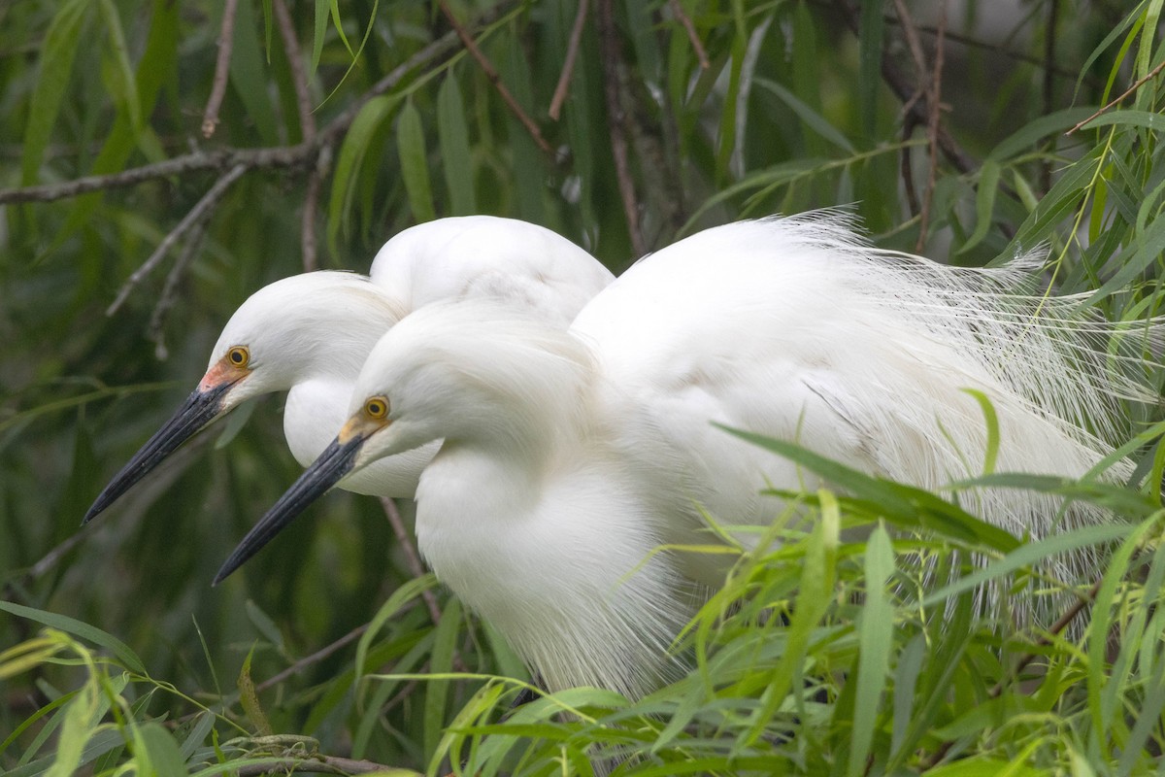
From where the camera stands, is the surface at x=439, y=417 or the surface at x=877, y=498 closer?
The surface at x=877, y=498.

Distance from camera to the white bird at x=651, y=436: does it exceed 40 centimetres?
Yes.

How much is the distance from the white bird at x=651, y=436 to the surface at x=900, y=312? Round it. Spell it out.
Thirteen centimetres.

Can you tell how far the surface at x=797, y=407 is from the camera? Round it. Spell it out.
Eighty-three centimetres.

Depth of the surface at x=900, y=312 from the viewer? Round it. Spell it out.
Eighty-eight centimetres.

